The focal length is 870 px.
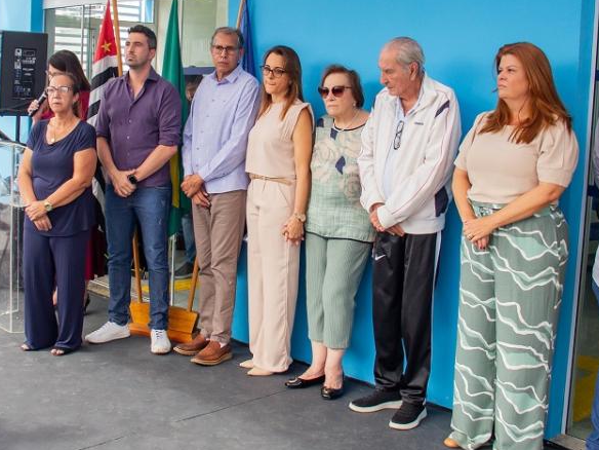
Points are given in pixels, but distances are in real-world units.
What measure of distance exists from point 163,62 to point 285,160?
4.06 feet

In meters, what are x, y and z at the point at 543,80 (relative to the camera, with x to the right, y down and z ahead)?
(0.89, -0.53, 3.28)

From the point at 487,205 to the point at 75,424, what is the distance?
190 cm

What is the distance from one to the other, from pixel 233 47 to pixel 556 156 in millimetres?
1837

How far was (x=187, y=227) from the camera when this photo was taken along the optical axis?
18.8ft

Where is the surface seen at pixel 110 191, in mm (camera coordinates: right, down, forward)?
(-1047, -185, 4764)

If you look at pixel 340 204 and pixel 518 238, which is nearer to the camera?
pixel 518 238

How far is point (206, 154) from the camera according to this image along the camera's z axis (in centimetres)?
450

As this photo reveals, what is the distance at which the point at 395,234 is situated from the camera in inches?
149

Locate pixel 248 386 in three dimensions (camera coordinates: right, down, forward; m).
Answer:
(-0.25, 0.78, 4.21)

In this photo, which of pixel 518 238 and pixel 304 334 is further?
pixel 304 334

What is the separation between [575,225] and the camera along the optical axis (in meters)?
3.52

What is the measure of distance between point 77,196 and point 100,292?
157cm

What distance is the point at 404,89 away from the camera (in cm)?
372

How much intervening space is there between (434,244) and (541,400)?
768mm

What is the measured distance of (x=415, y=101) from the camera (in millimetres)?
3743

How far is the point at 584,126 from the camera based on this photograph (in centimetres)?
347

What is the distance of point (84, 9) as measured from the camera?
6.31 metres

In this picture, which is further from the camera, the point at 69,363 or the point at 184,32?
the point at 184,32

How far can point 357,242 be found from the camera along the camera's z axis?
405 cm

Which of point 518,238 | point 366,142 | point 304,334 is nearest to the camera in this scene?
point 518,238

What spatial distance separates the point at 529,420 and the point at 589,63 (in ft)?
4.58

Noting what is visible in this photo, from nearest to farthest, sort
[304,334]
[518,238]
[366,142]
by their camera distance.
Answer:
[518,238] → [366,142] → [304,334]
